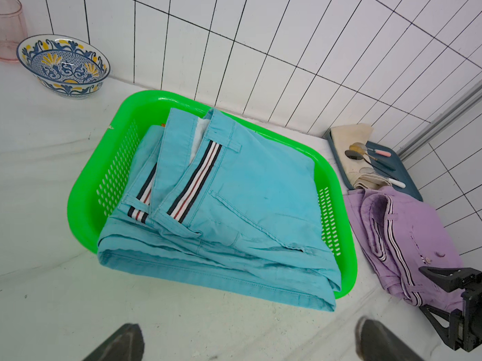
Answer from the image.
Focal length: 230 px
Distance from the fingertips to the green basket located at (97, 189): 21.4 cm.
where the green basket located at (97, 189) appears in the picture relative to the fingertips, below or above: Above.
